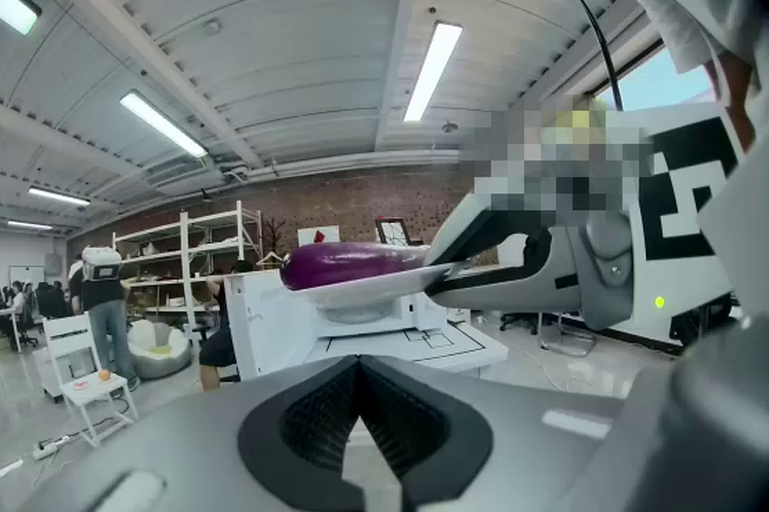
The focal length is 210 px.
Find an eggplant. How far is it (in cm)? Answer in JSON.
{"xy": [310, 266], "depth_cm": 15.5}
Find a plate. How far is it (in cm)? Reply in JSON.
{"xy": [371, 291], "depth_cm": 15.4}
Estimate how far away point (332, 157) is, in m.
3.013
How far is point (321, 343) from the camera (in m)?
0.625
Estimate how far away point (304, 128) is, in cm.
252.6
